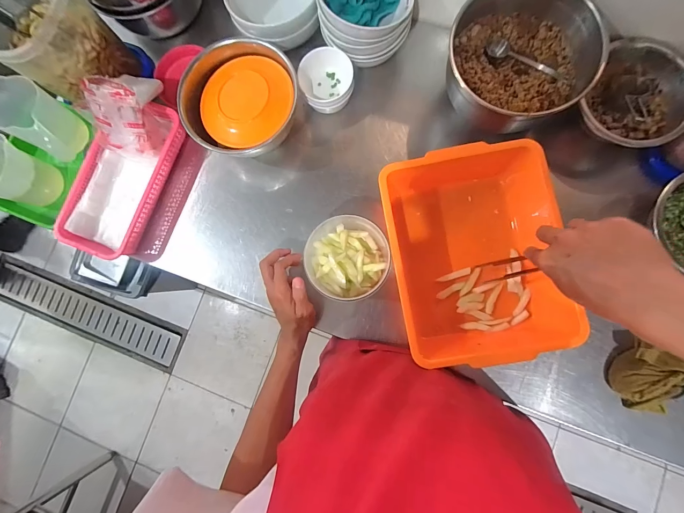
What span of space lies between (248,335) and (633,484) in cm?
162.0

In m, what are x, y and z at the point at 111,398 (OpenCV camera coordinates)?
(-1.029, 0.634, 1.395)

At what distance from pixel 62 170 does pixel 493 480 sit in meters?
0.809

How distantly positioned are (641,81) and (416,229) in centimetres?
41.9

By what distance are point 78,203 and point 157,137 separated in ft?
0.605

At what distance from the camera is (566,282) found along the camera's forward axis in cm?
29.0

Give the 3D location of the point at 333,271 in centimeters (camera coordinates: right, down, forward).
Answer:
(-1.3, 2.3, 48.1)

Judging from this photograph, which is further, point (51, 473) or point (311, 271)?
point (51, 473)

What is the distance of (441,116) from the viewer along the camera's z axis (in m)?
0.609

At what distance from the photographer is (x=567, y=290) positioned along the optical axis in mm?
290

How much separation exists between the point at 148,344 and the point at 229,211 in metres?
1.176

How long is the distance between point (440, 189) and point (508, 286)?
0.198 m

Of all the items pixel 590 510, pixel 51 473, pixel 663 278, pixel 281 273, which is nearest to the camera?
pixel 663 278

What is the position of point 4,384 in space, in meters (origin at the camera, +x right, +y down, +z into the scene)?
(-1.491, 0.564, 1.377)

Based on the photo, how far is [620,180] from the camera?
559mm

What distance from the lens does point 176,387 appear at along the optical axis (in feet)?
4.562

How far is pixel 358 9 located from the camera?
1.603 feet

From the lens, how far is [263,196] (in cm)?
58.2

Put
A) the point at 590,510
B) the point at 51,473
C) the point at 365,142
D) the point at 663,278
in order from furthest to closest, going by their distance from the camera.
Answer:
the point at 51,473 → the point at 590,510 → the point at 365,142 → the point at 663,278

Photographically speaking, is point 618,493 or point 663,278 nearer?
point 663,278

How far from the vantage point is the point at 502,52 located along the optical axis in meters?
0.498

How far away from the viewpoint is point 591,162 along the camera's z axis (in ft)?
1.895

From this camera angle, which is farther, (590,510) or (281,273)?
(590,510)
